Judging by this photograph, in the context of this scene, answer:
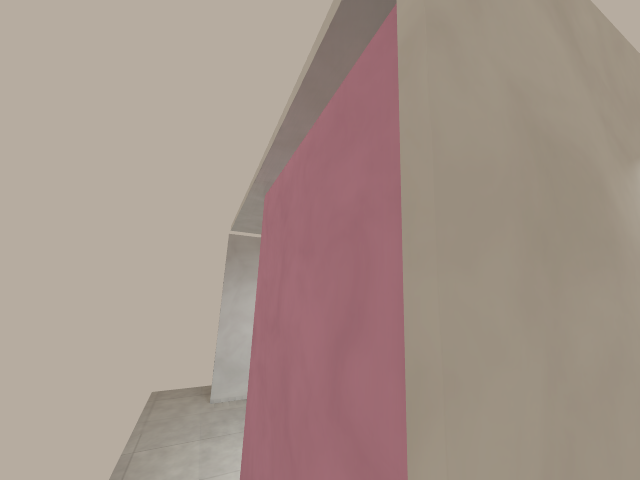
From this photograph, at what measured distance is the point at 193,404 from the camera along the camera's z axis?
3.431 m

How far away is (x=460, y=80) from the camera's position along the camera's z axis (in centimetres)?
38.2

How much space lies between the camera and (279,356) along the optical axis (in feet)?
3.655

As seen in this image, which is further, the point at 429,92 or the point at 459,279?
the point at 429,92

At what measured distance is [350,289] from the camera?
638mm

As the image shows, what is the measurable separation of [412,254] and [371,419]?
38.9cm

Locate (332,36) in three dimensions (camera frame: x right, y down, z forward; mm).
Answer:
(40, -649, 786)

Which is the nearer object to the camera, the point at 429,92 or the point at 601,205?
the point at 429,92

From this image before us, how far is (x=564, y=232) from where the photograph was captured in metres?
0.446

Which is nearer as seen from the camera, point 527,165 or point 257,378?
point 527,165

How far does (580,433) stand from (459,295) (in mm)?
314

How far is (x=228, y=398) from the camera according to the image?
356.5 centimetres

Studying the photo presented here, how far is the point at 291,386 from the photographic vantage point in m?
0.937

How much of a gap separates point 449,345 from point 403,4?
0.543m

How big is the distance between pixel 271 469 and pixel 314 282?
0.856m

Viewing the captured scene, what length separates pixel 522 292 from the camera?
0.363 meters

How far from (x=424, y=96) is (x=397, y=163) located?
0.592 ft

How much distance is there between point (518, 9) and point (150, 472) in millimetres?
3589

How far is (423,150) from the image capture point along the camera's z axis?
1.120 feet

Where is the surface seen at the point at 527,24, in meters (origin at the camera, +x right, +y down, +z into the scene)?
(0.439, -0.456, 0.522)

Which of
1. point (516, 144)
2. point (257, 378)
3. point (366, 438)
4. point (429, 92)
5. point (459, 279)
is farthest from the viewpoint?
point (257, 378)

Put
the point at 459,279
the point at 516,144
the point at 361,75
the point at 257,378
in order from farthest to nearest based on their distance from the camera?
the point at 257,378 → the point at 361,75 → the point at 516,144 → the point at 459,279

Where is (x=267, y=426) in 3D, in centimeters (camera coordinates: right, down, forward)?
(-24.6, 87.5, 115.6)
